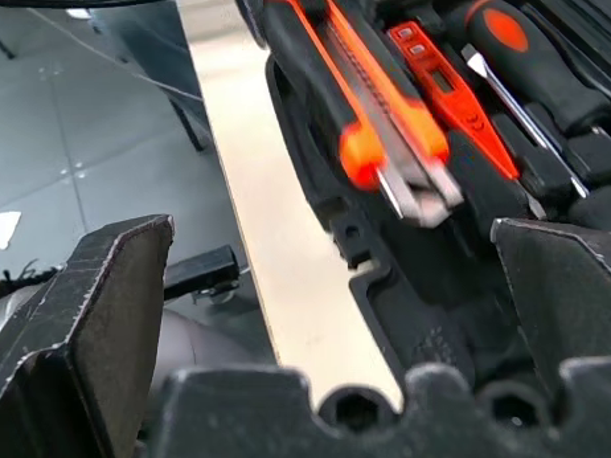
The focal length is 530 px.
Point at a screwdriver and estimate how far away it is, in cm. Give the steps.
Pixel: (601, 209)
Opposite edges: (570, 217), (599, 188)
Span in the image = sqrt((599 - 570)**2 + (217 - 188)**2) = 41 px
Real span ~ 1.5 cm
Distance from the camera = focal length * real span / span in the image = 530 * 1.5 / 41 = 19.4 cm
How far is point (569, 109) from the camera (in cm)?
21.8
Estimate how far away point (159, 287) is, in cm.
9.7
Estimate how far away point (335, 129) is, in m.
0.177
